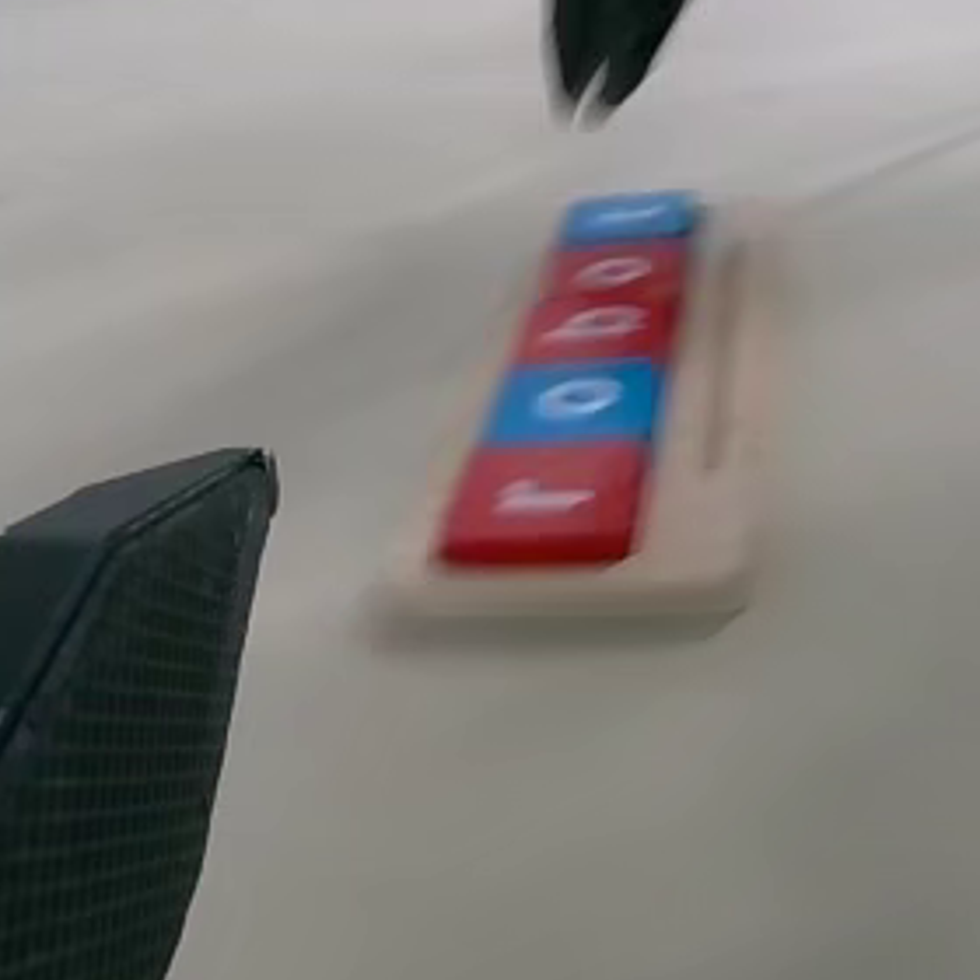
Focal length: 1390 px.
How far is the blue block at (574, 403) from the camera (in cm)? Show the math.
Actual size ≈ 3.1 cm
Edge pixels: (494, 406), (658, 401)
Size in pixels = √((658 − 494)² + (406 − 401)²) = 164 px
Distance from the camera = focal length × actual size / size in pixels = 1390 × 3.1 / 164 = 26.3 cm
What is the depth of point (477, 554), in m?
0.219
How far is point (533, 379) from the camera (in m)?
0.264
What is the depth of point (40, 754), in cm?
6.4
